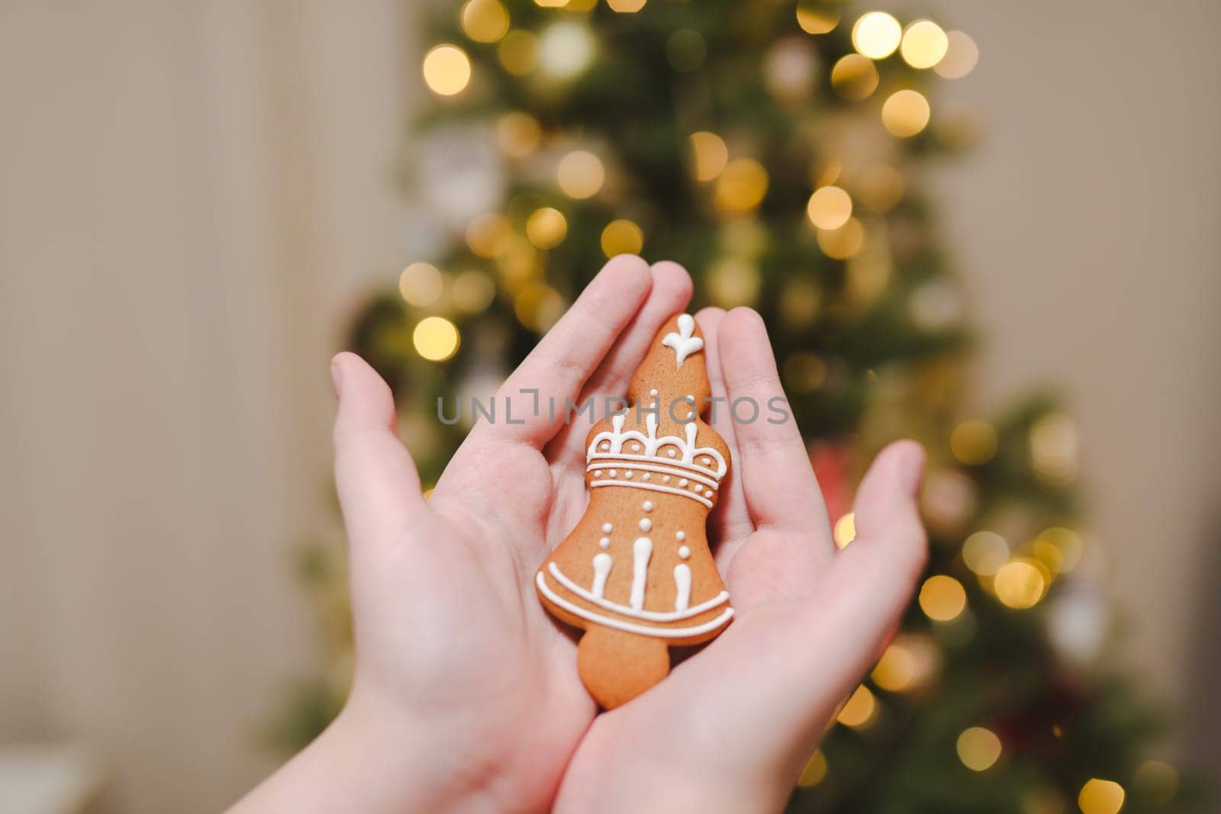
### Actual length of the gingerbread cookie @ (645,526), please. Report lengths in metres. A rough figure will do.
0.11 m.

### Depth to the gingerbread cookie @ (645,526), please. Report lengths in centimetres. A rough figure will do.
25 cm.

